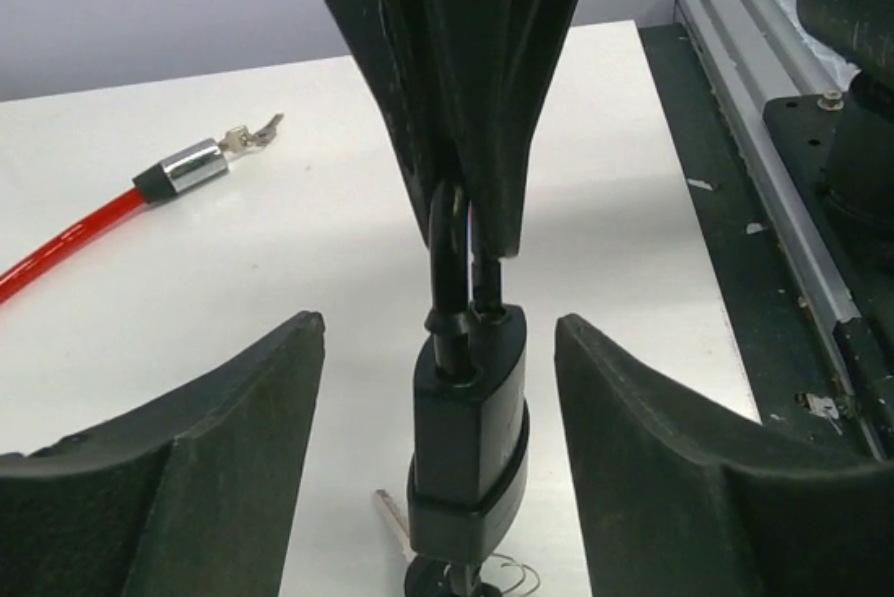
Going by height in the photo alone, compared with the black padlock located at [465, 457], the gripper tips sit higher.
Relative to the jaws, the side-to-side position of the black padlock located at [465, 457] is 0.7 centimetres right.
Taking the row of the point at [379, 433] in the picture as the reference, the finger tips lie above it.
